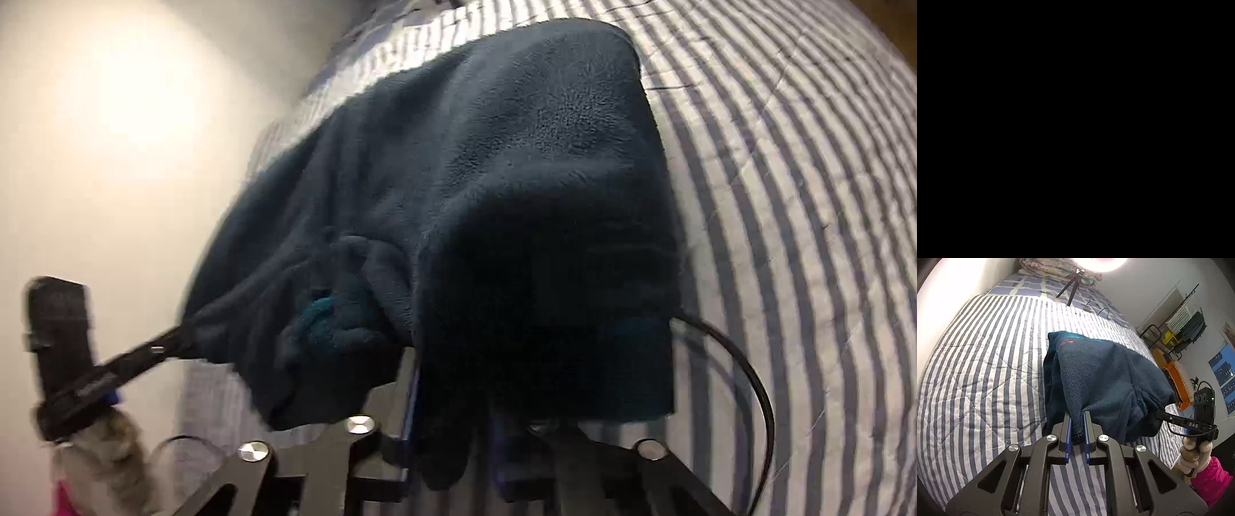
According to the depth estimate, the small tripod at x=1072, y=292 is 47.2cm from the camera.
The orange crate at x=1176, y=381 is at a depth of 152.4cm.
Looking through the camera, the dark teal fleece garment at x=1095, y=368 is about 14.3cm away.
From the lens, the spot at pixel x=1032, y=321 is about 32.3cm away.
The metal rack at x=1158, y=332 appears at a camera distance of 183.6cm.
